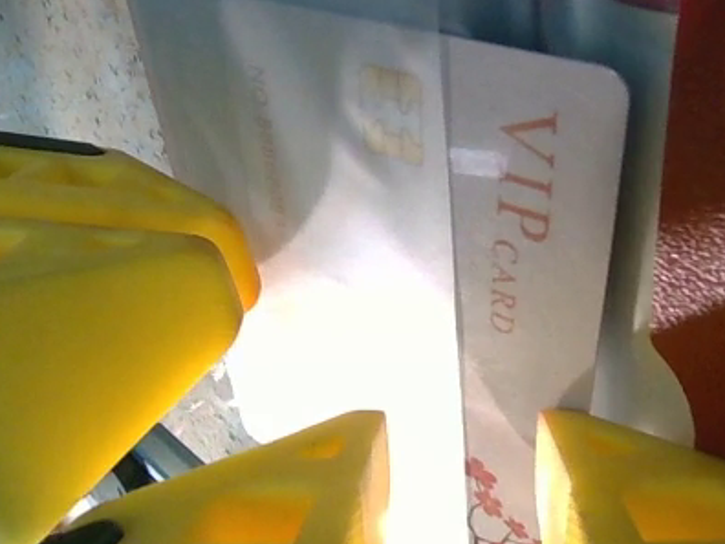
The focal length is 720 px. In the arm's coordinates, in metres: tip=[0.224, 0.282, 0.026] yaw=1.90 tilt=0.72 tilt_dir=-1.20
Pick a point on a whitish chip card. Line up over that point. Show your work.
Whitish chip card: pixel (321, 145)
Going straight down, the gripper lands at: (487, 422)
Offset right in the image ≈ -0.025 m
Offset up in the image ≈ 0.034 m
Image right, in the arm's axes = (cos(yaw), sin(yaw)) = (cos(1.90), sin(1.90)) = (-0.323, 0.946)
Image up, in the arm's axes = (-sin(yaw), cos(yaw)) = (-0.946, -0.323)
Move = offset right × image right + offset up × image up = -0.025 × (-0.323, 0.946) + 0.034 × (-0.946, -0.323) = (-0.024, -0.035) m
Goal = tip + move = (0.224, 0.282) + (-0.024, -0.035) = (0.200, 0.247) m
Distance to move = √((-0.024)² + (-0.035)²) = 0.042 m
Already lined up (within 0.02 m)? 0.042 ≥ 0.02, so no
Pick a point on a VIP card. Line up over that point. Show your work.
VIP card: pixel (537, 228)
Going straight down, the gripper lands at: (487, 422)
Offset right in the image ≈ 0.006 m
Offset up in the image ≈ 0.033 m
Image right, in the arm's axes = (cos(yaw), sin(yaw)) = (cos(1.90), sin(1.90)) = (-0.323, 0.946)
Image up, in the arm's axes = (-sin(yaw), cos(yaw)) = (-0.946, -0.323)
Move = offset right × image right + offset up × image up = 0.006 × (-0.323, 0.946) + 0.033 × (-0.946, -0.323) = (-0.033, -0.005) m
Goal = tip + move = (0.224, 0.282) + (-0.033, -0.005) = (0.191, 0.277) m
Distance to move = √((-0.033)² + (-0.005)²) = 0.033 m
Already lined up (within 0.02 m)? 0.033 ≥ 0.02, so no
